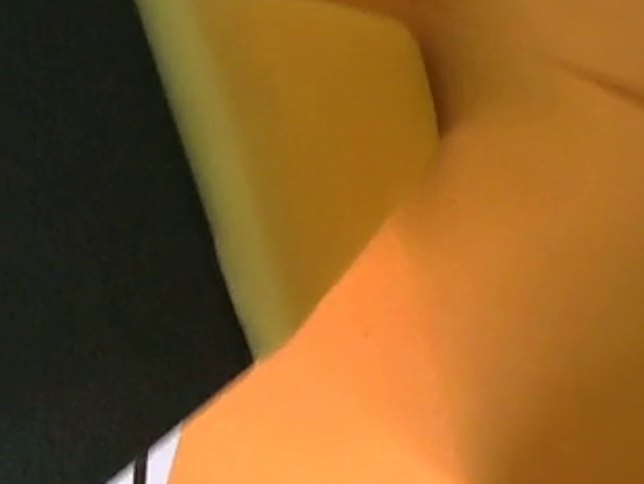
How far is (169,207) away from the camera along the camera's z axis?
71 mm

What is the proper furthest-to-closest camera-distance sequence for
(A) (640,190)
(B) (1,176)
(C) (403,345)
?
1. (C) (403,345)
2. (A) (640,190)
3. (B) (1,176)

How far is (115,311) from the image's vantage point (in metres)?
0.070

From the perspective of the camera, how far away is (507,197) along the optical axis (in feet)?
0.320

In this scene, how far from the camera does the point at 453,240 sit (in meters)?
0.103

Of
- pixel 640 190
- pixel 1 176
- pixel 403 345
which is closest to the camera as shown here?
pixel 1 176

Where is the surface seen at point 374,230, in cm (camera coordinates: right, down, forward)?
(0.6, -0.1, 8.9)

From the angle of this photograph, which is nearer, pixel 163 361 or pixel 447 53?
pixel 163 361

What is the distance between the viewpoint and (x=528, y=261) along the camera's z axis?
97mm

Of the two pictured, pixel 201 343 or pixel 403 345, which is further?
pixel 403 345

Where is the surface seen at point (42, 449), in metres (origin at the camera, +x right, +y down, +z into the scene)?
(-0.023, 0.017, 0.066)

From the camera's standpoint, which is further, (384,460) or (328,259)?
(384,460)

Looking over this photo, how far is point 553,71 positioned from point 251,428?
74mm

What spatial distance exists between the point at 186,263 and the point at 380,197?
2.6 cm

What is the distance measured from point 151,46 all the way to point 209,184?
0.040ft

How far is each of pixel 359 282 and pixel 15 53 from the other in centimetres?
6.0

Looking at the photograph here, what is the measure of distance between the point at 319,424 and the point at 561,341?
0.141ft

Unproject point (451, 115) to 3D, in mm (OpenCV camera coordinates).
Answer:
(16, -15, 101)

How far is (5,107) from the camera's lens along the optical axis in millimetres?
64

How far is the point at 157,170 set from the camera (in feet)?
0.232

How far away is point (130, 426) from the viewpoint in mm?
71

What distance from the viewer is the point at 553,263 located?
0.311ft

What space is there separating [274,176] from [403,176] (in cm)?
2.3
